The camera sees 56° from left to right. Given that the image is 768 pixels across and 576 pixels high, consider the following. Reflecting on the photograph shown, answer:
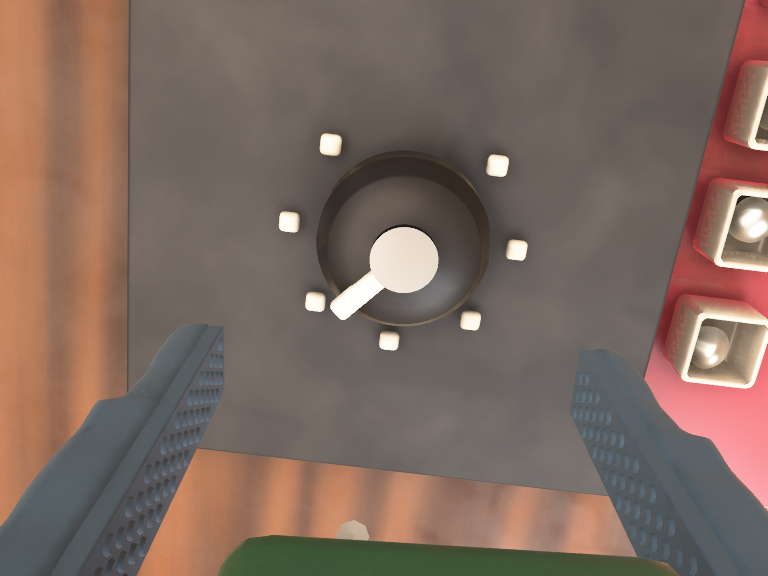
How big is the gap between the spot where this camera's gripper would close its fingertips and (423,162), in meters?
0.112

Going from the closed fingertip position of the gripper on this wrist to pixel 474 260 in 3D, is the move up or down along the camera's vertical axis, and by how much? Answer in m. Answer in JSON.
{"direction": "up", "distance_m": 0.029}

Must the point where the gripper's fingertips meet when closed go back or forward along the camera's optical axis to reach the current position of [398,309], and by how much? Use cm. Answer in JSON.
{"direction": "forward", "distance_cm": 9.5}

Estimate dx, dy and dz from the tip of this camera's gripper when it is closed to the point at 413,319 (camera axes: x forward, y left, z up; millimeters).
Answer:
(101, -7, 7)

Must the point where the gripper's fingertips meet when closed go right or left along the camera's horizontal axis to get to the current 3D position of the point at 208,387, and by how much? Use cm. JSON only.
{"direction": "left", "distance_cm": 4.1}

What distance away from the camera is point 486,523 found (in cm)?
38.8

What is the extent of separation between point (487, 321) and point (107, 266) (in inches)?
7.17

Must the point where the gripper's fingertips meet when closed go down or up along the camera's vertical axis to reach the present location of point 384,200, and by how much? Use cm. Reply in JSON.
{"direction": "up", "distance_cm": 4.9}

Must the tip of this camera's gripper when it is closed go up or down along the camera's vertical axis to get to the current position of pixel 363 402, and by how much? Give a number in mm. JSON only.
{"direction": "down", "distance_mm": 30}

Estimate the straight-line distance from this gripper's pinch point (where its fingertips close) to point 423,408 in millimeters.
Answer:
148

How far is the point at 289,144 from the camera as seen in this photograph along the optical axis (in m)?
0.276

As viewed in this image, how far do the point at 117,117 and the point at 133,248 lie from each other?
0.069 metres

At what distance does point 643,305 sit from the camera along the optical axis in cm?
29.4

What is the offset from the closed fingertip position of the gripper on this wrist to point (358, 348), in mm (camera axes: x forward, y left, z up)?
(135, 14, -6)

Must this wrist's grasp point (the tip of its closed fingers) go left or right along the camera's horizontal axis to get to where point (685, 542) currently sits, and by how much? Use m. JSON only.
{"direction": "right", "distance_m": 0.040}

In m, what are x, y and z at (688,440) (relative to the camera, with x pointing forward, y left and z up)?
(0.127, -0.054, -0.027)

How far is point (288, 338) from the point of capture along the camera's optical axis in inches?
11.89

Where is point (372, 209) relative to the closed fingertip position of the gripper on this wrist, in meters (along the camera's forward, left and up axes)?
(0.083, 0.008, 0.046)

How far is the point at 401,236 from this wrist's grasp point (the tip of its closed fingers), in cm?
9.0

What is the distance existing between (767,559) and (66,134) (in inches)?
12.45
